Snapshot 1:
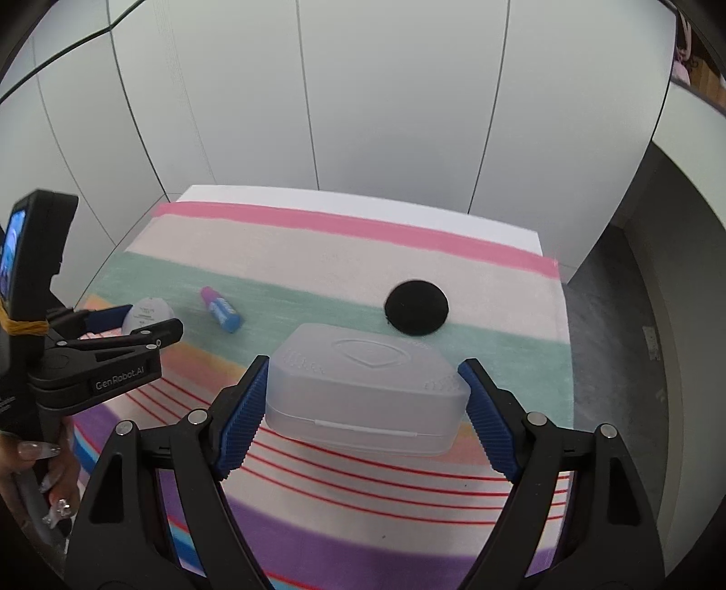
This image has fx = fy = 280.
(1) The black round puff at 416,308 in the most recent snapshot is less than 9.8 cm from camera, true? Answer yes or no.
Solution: no
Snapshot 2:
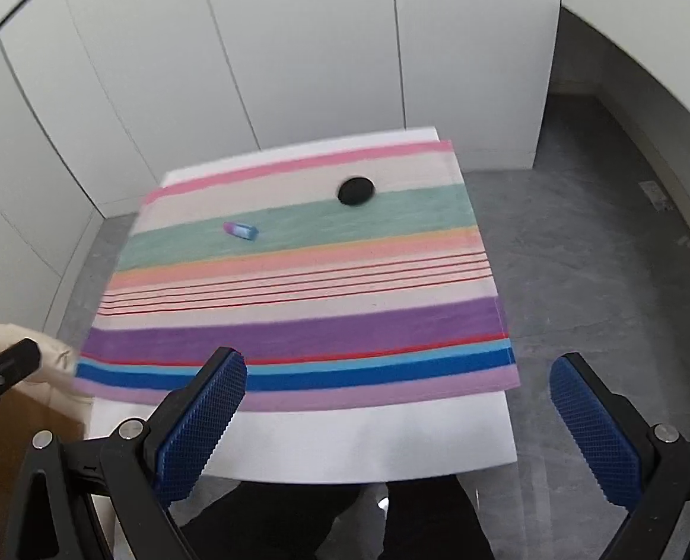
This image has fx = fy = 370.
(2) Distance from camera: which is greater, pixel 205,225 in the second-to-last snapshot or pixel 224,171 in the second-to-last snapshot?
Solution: It's pixel 224,171 in the second-to-last snapshot.
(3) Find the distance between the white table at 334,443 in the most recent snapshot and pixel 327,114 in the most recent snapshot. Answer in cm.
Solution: 91.5 cm
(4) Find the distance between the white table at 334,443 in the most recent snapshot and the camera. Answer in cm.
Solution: I'd say 35.2 cm.
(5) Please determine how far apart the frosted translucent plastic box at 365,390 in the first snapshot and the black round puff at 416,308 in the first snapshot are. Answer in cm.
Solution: I get 14.3 cm.
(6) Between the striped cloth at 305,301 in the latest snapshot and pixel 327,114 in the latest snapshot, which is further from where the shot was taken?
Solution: Looks like pixel 327,114 in the latest snapshot.
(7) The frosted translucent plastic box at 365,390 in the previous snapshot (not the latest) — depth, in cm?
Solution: It's 9.9 cm away.
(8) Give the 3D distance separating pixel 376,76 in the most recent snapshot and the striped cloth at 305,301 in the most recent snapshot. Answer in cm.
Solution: roughly 72.8 cm
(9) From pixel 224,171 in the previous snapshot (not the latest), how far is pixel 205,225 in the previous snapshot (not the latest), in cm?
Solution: Approximately 73.8 cm.
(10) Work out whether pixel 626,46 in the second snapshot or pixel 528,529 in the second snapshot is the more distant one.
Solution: My answer is pixel 528,529 in the second snapshot.
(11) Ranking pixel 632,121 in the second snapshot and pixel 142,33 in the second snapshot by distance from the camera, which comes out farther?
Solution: Pixel 632,121 in the second snapshot.
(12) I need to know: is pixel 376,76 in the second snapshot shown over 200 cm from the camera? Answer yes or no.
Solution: no
